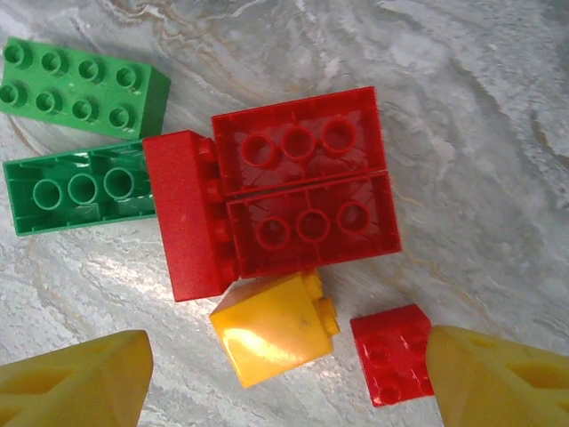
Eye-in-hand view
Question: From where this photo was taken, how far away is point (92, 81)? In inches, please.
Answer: Close to 5.5 in.

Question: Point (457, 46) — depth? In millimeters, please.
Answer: 147 mm.

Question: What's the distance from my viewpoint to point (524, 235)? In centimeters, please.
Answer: The depth is 15.1 cm.

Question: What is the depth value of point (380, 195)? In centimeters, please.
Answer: About 13.4 cm from the camera.

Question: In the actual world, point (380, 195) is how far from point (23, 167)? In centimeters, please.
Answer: That's roughly 14.9 cm.

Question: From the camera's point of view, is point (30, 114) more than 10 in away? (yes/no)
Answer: No

